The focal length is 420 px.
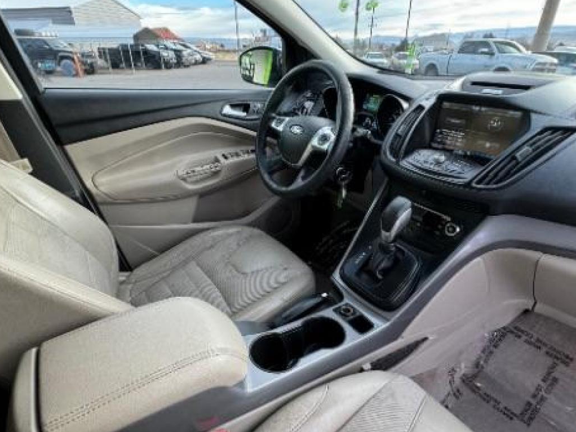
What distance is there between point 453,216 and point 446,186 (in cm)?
8

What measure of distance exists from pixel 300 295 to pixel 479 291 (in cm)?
48

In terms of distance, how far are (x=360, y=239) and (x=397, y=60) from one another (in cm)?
83

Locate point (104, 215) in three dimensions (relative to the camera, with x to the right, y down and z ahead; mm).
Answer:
(-721, -1, 1671)

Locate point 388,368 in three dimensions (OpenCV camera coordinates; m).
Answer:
(0.26, 0.39, 1.07)

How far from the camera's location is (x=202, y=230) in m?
1.74

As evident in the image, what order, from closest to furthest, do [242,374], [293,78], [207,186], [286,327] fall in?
[242,374], [286,327], [293,78], [207,186]

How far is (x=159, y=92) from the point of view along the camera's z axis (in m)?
1.72

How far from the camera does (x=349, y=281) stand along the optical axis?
3.93 ft

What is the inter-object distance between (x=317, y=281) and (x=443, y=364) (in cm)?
55

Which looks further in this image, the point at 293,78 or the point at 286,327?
the point at 293,78

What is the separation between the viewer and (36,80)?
1.57 metres

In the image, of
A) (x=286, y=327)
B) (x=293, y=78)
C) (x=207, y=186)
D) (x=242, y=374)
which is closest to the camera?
(x=242, y=374)

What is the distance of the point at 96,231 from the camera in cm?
112

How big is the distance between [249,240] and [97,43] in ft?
3.48

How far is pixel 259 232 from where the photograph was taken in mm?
1486

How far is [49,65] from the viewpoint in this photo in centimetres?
167

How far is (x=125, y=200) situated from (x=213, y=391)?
1165mm

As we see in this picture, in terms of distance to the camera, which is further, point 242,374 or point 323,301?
point 323,301

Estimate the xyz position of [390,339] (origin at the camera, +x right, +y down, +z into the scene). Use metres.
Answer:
(0.26, 0.31, 1.04)

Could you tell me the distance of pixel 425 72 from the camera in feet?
5.42

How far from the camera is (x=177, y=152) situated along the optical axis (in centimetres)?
175

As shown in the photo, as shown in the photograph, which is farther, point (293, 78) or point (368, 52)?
point (368, 52)
